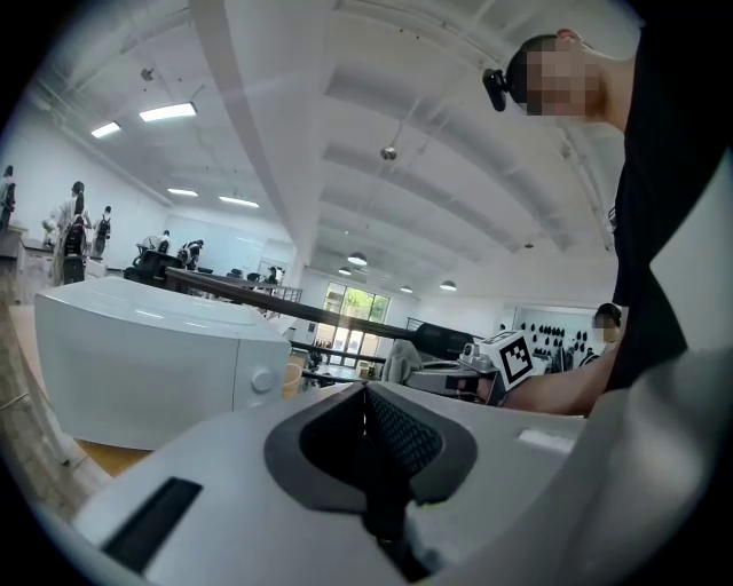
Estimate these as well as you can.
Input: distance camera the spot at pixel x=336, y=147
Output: Approx. 2.61 m.
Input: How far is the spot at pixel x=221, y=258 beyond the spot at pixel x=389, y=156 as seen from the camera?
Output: Approx. 2.56 m.
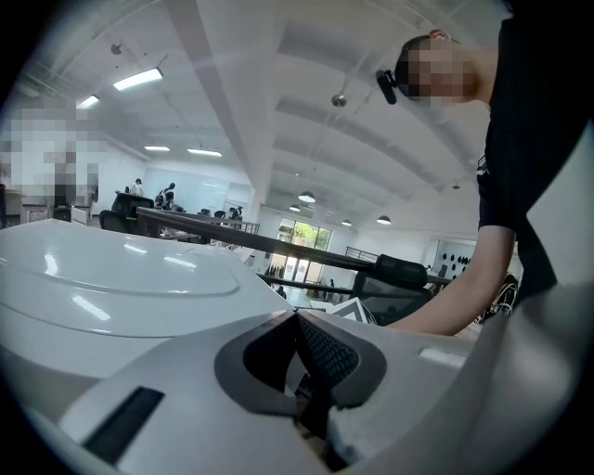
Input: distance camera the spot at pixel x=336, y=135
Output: Approx. 2.93 m.
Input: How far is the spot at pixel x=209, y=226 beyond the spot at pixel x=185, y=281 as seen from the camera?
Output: Approx. 0.60 m.
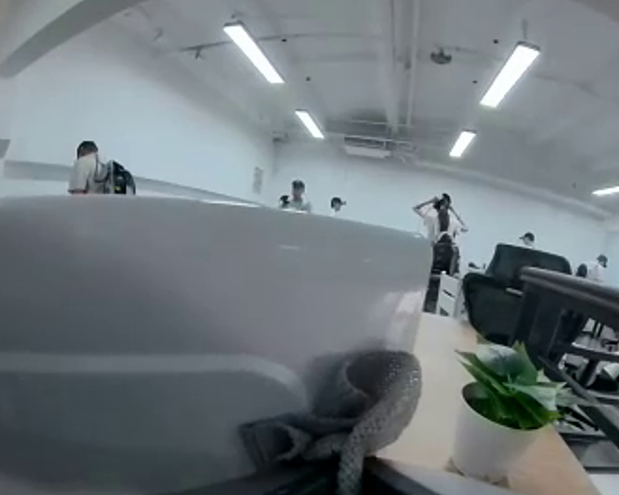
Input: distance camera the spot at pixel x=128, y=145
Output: Approx. 3.36 m.
